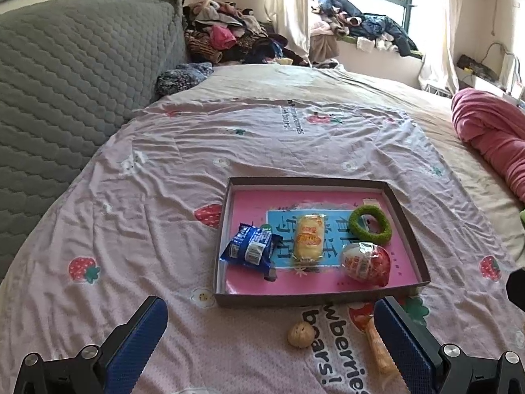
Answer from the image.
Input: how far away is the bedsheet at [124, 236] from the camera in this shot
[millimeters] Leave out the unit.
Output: 371
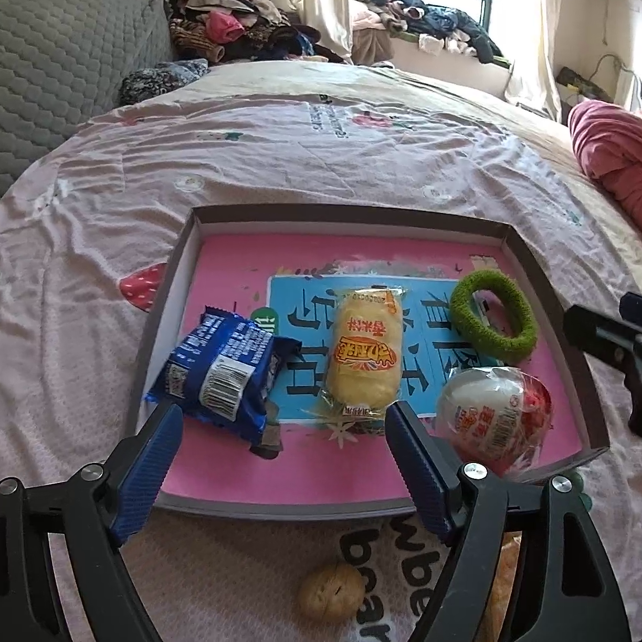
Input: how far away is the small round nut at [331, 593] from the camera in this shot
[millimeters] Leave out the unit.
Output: 111
